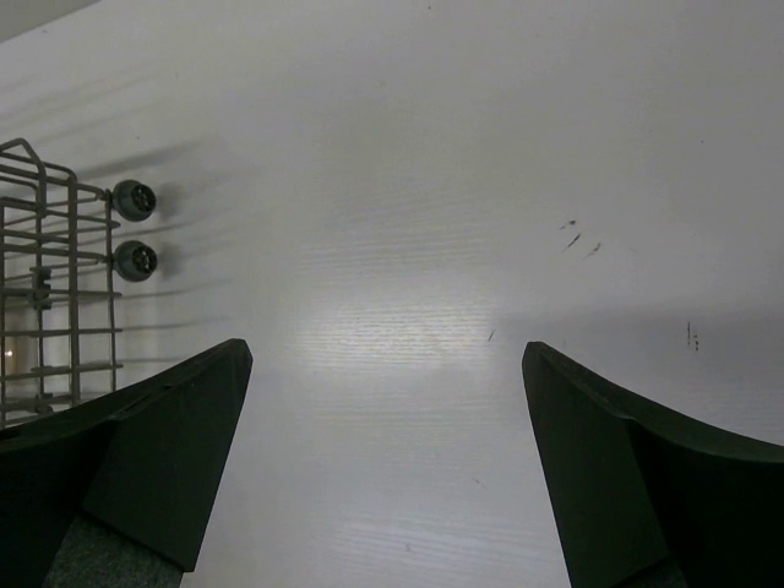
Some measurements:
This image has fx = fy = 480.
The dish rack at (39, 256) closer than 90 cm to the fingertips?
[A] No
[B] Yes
B
